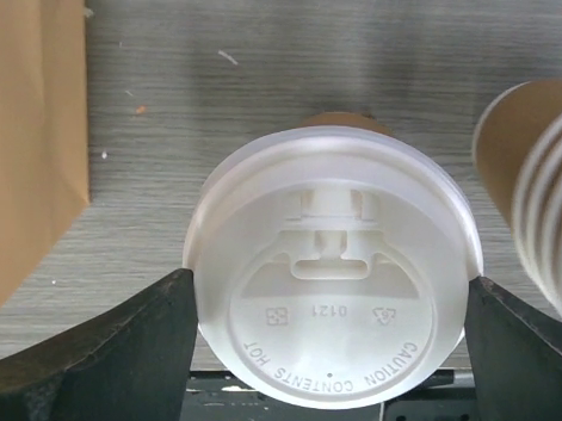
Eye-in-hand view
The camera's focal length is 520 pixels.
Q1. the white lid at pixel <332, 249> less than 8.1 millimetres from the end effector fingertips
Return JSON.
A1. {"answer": false}

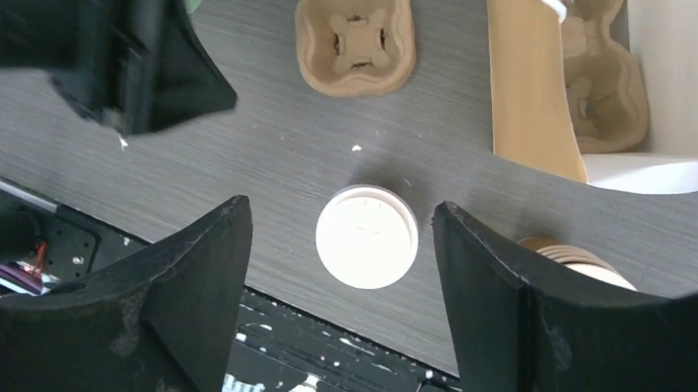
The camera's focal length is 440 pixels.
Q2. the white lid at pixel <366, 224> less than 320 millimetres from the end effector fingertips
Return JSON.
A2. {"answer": true}

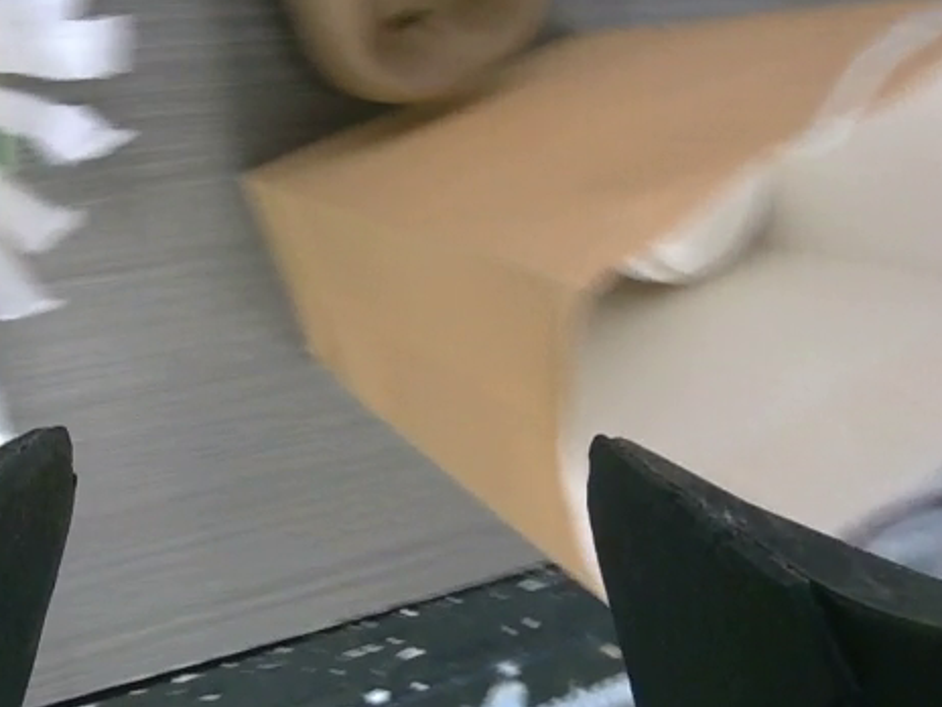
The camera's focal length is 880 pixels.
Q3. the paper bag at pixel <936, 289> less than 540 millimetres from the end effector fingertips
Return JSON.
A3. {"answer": true}

